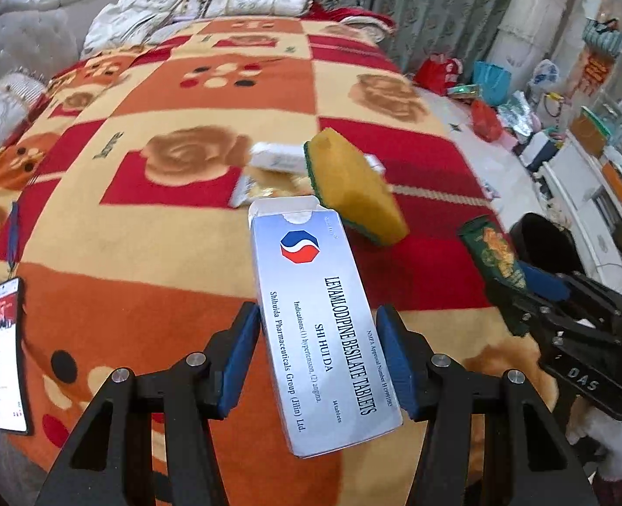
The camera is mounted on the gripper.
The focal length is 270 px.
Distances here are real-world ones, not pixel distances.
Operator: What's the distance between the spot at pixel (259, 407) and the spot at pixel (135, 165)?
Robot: 28 centimetres
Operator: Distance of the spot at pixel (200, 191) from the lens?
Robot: 24 centimetres
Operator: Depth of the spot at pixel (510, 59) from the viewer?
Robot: 126 centimetres
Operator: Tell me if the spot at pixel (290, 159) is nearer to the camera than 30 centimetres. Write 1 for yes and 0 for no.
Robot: 1
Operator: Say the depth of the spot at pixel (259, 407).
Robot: 15 centimetres
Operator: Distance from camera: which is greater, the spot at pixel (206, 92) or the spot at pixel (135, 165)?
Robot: the spot at pixel (206, 92)
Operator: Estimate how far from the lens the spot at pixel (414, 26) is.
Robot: 140 centimetres
